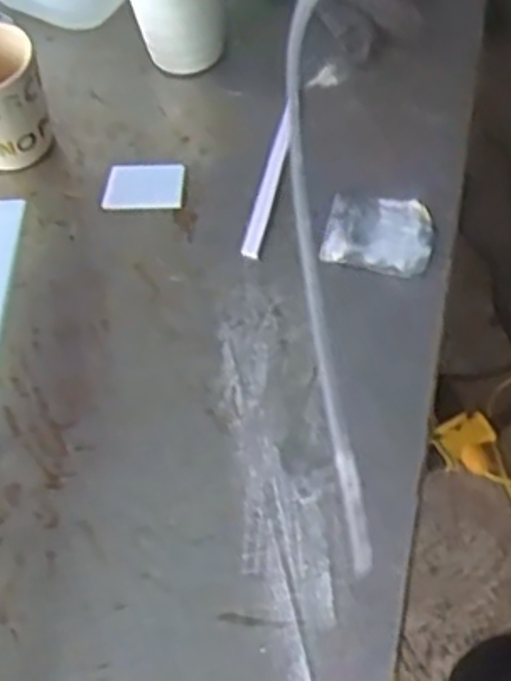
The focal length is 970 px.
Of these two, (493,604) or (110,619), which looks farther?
(493,604)

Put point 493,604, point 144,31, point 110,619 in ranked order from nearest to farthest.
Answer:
point 110,619 < point 144,31 < point 493,604

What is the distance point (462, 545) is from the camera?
1.33m

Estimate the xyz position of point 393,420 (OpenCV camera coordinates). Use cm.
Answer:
(8.4, 4.8, 58.9)

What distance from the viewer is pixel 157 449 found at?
58.5 centimetres

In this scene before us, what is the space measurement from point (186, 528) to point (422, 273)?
8.96 inches

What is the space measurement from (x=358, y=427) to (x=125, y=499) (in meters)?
0.14

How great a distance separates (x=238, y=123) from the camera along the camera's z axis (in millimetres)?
735

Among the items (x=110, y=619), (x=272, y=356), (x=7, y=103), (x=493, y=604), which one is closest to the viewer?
(x=110, y=619)

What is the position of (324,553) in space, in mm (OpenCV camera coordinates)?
(38, 117, 535)

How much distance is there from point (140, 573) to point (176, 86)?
0.40 metres

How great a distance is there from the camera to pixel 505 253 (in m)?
1.47

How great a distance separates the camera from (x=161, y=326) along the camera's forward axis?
63.2 cm

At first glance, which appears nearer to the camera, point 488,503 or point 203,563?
point 203,563

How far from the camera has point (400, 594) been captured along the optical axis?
0.52m

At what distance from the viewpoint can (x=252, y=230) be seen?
0.65 m

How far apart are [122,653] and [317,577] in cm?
11.0

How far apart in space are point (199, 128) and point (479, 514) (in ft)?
2.67

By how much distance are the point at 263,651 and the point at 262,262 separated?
0.843 feet

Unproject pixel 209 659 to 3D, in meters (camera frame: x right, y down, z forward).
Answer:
(-0.024, 0.165, 0.508)

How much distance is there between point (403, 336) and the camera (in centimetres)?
61.6

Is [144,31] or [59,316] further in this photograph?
[144,31]

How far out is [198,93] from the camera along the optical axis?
755 mm
